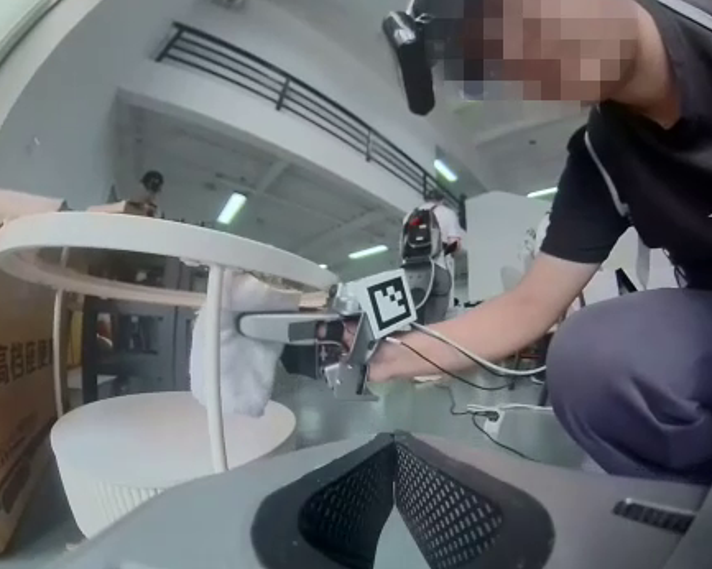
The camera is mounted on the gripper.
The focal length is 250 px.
**Question:** depth of point (237, 201)
Answer in meters.
**Answer:** 4.03m

**Question:** please estimate depth for the thin white leg at (214, 385)
Answer in meters.
**Answer:** 0.18m

**Question:** If I'm looking through this camera, how far away is point (354, 117), in meters?
**Answer:** 3.88m

